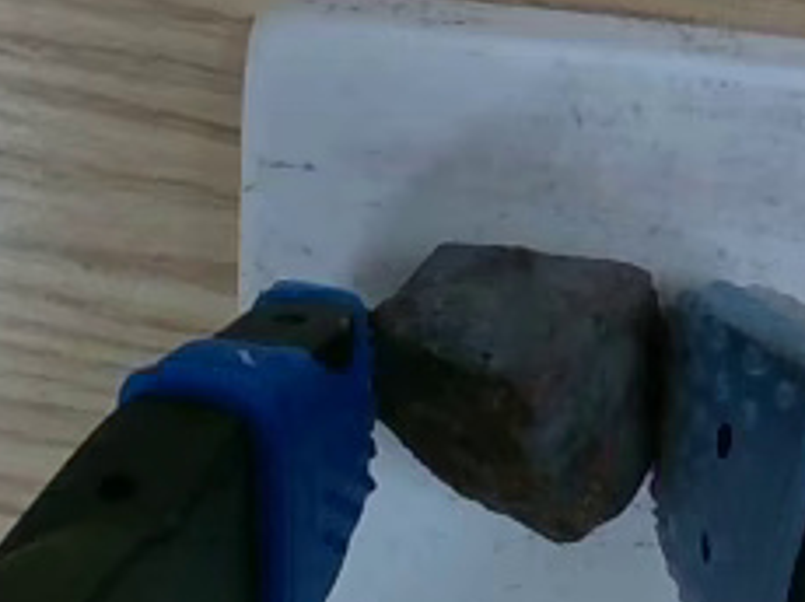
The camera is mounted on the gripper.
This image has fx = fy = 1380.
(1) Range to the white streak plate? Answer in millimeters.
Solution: about 117 mm
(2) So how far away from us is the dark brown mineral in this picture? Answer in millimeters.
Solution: about 127 mm
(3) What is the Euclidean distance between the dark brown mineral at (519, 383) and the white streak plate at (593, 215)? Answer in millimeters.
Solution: about 18 mm
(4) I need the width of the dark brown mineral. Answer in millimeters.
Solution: about 28 mm
